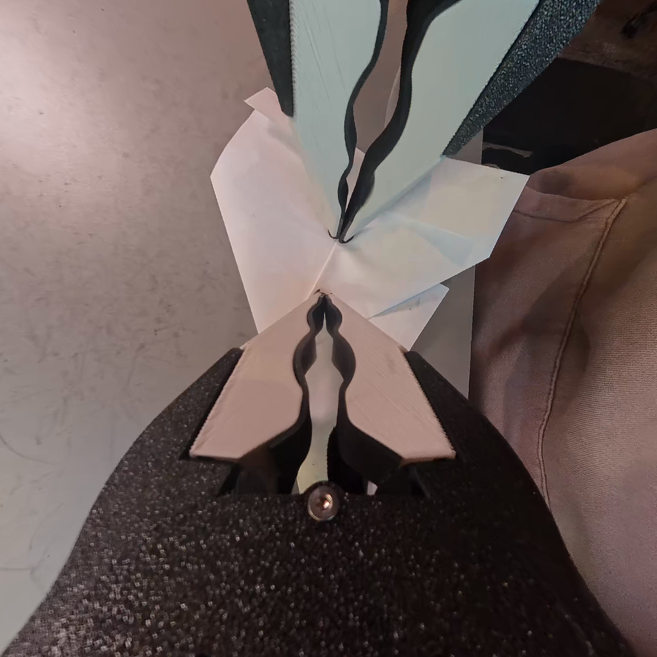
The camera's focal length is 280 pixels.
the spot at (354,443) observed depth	0.071 m.
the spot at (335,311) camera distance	0.120 m.
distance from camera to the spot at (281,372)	0.088 m.
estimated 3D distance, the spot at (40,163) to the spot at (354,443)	0.202 m.
